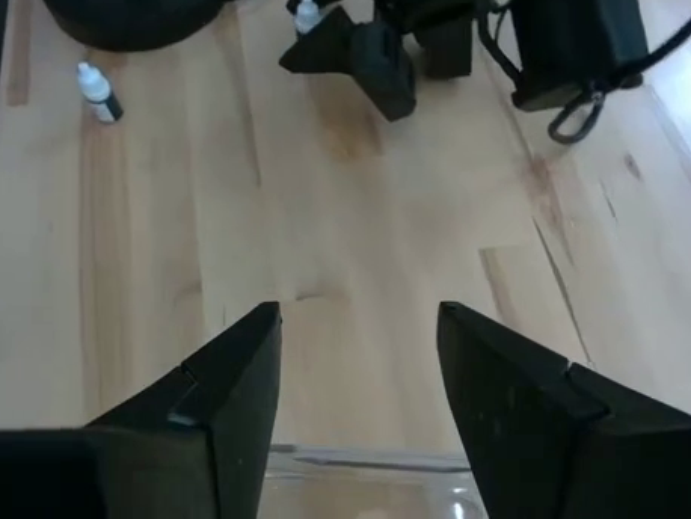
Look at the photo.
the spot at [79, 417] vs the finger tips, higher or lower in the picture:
lower
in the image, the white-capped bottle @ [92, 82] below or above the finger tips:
above
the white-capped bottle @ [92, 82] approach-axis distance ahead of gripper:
24.4cm
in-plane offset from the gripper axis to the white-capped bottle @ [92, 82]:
left by 16.4cm, up by 4.3cm
